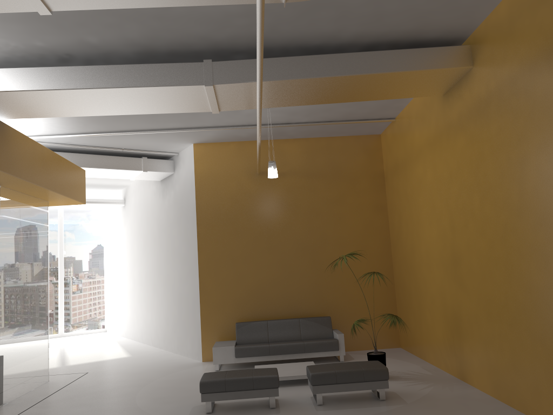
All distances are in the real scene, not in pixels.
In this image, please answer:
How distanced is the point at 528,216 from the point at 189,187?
23.0 ft

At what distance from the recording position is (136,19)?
5.16m

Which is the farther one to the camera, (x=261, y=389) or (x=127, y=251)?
(x=127, y=251)

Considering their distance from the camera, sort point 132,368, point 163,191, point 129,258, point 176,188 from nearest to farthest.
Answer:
point 132,368 < point 176,188 < point 163,191 < point 129,258

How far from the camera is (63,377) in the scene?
29.3 ft

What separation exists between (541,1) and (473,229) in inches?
110

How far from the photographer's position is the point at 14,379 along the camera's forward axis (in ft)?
24.5

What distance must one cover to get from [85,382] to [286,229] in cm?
470

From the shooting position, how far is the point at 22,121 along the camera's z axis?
8.13 m

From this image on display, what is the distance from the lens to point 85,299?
635 inches

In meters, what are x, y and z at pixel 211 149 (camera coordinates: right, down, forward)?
(-1.37, -1.23, 10.18)

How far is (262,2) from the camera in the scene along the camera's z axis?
12.0 feet

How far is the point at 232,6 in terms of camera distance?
503 centimetres

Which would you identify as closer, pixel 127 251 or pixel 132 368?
pixel 132 368

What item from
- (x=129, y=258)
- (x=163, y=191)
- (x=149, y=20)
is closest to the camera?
(x=149, y=20)

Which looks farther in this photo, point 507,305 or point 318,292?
point 318,292

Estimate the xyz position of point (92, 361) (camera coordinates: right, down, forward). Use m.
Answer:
(-4.02, 3.37, 10.47)

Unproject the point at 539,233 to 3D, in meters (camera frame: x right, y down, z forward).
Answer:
(2.63, 0.26, 4.80)

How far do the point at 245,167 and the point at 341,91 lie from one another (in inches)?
161

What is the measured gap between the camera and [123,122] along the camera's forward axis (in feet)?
27.9

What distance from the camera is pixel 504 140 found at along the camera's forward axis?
17.6ft

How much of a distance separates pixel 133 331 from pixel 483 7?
39.2ft

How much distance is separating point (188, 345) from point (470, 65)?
7673mm
